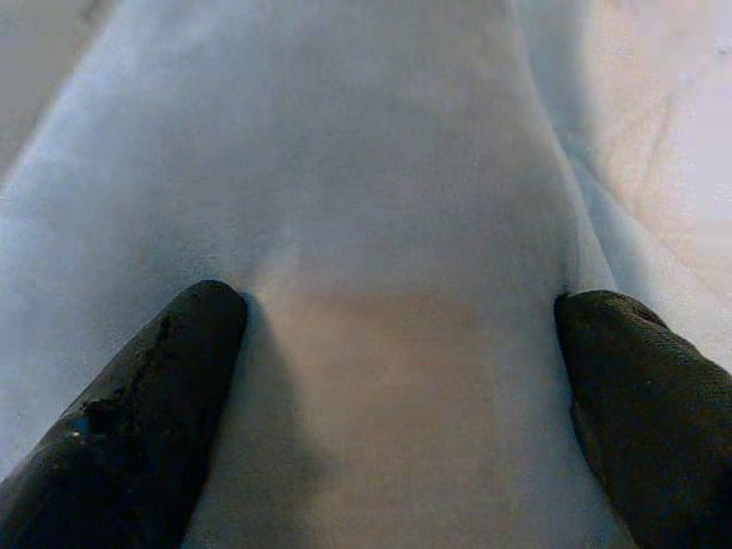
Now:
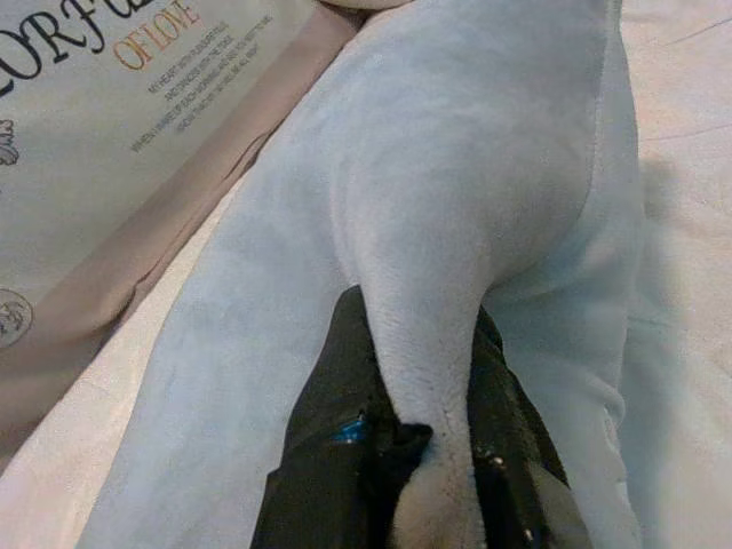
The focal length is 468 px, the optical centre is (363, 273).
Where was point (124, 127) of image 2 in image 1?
out of view
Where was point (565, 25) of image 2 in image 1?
out of view
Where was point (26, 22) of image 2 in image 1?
out of view
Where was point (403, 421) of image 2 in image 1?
moved
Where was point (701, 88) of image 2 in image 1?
out of view
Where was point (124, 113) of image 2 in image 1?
out of view
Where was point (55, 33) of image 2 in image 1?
out of view
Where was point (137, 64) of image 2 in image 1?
out of view
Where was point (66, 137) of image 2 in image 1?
out of view
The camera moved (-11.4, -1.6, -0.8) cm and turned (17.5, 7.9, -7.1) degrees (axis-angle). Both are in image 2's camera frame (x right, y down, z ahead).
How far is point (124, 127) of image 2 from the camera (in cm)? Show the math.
Same point in image 1: out of view, so can't triangulate
Depth ~ 61.1 cm
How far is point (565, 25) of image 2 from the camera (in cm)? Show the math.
Same point in image 1: out of view, so can't triangulate
Depth ~ 15.1 cm
